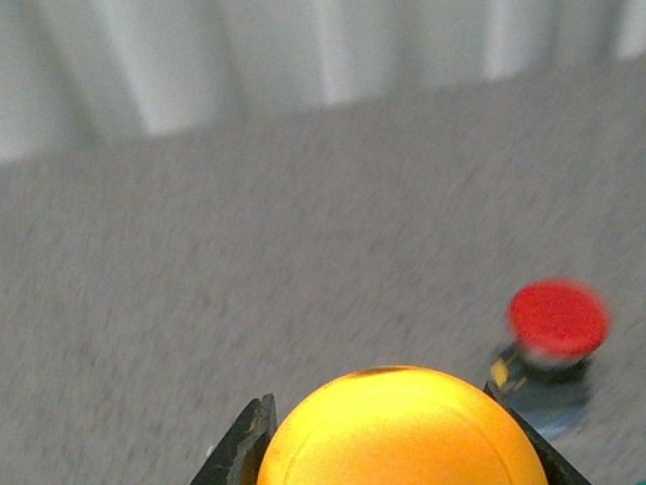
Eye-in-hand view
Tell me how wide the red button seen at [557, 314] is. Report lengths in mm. I'd estimate 36mm.
